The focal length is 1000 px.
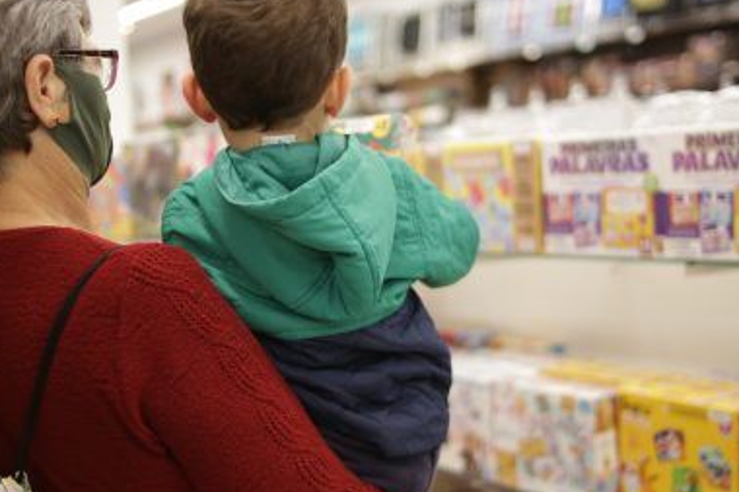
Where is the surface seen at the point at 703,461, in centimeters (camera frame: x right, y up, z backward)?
(63, -41, -189)

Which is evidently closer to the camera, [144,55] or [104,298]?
[104,298]

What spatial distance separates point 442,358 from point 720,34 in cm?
537

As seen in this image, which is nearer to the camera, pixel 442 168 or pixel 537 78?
pixel 442 168

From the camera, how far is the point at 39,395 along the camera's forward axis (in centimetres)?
93

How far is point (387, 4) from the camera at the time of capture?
26.6 feet

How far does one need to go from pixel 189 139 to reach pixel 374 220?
1.83 meters

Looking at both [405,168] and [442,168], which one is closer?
[405,168]

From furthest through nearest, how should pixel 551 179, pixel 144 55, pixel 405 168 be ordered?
pixel 144 55, pixel 551 179, pixel 405 168

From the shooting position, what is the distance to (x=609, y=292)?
2659 mm

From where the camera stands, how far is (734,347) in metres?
2.39

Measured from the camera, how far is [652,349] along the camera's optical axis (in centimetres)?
257

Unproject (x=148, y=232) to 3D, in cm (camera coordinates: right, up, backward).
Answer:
(-64, 4, -290)

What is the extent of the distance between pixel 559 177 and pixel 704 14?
14.0 ft

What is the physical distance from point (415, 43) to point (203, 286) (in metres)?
7.14

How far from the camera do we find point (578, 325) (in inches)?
108

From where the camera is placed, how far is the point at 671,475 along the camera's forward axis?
6.42ft

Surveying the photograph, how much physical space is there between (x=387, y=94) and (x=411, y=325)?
7523 mm

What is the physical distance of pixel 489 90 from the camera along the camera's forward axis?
7616 millimetres

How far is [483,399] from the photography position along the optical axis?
7.58ft

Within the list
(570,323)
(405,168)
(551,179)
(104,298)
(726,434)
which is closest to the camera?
(104,298)

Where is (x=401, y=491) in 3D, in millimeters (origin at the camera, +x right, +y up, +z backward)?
(35, -264, -1073)

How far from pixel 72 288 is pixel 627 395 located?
1404 mm
